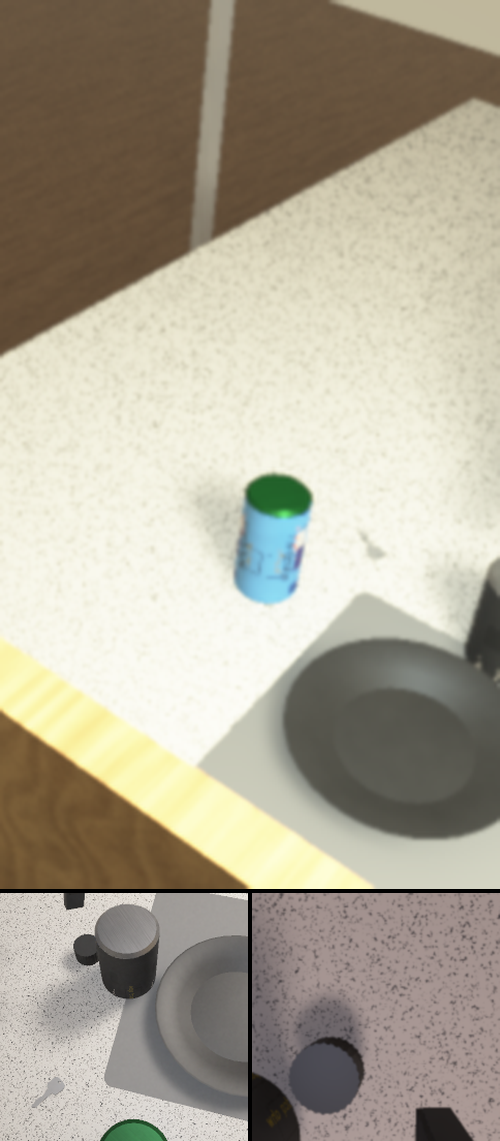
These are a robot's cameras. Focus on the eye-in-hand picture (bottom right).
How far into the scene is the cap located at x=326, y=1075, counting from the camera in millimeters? 209 millimeters from the camera.
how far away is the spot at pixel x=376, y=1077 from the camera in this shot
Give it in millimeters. It's roughly 232 millimeters from the lens.
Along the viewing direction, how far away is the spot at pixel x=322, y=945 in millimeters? 227 millimeters, roughly.
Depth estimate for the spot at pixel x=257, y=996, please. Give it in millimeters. Somewhere near 233 millimeters.
